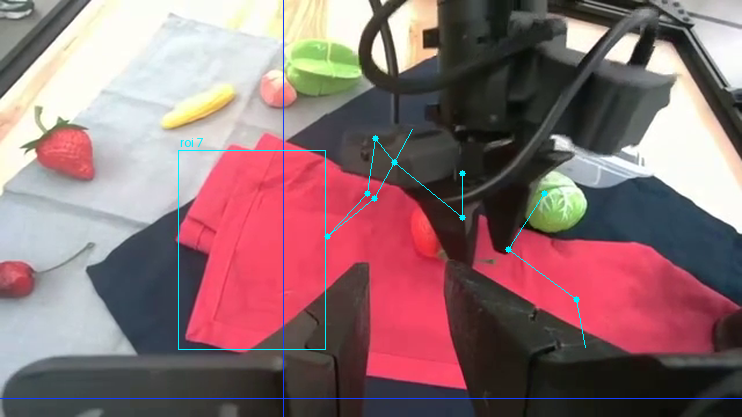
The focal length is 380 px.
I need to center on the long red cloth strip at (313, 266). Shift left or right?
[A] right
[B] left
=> [B] left
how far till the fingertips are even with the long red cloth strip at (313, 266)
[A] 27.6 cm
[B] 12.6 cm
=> [B] 12.6 cm
